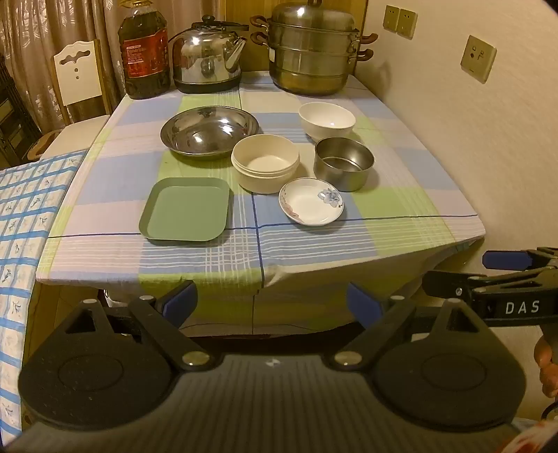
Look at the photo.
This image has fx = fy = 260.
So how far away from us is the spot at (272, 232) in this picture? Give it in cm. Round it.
~40 centimeters.

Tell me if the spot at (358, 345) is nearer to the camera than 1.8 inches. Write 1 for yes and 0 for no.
0

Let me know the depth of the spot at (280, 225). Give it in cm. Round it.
~40 centimeters.

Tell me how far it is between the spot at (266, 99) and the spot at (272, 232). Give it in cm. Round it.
~48 centimeters.

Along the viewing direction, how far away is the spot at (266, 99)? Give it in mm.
~695 millimeters.

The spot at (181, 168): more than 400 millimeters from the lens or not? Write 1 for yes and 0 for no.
1

